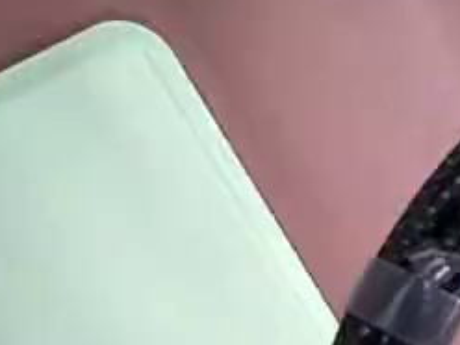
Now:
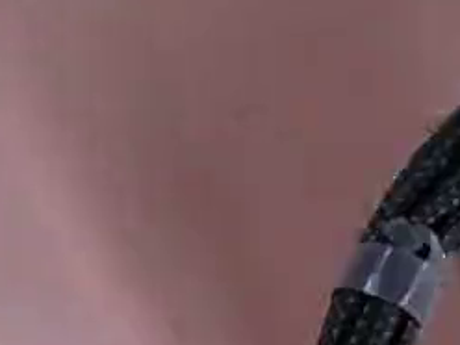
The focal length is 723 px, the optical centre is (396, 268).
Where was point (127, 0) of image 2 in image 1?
out of view
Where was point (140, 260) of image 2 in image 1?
out of view
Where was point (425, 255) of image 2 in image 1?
moved
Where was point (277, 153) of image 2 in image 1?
out of view
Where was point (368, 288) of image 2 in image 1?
moved
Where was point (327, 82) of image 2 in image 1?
out of view
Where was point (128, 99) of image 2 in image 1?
out of view
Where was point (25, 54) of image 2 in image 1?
out of view
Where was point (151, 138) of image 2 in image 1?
out of view
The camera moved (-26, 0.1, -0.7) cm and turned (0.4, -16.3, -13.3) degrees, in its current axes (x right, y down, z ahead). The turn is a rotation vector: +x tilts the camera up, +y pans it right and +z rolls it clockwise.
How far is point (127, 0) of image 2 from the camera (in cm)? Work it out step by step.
In image 1: out of view, so can't triangulate
Depth by eye ≈ 36.2 cm
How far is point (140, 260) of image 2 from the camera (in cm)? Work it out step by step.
In image 1: out of view, so can't triangulate
Depth by eye ≈ 38.2 cm
